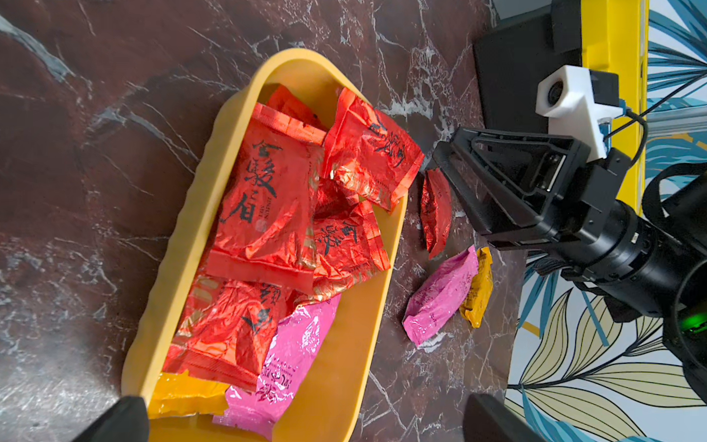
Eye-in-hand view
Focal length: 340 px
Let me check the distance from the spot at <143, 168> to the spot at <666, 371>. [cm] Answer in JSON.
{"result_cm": 87.2}
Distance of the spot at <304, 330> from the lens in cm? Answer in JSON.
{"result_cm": 24.7}
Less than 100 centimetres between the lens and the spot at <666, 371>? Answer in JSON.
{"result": true}
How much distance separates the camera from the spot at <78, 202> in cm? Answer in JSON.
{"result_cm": 16.1}
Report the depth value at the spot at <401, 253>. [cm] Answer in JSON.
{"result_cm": 41.4}
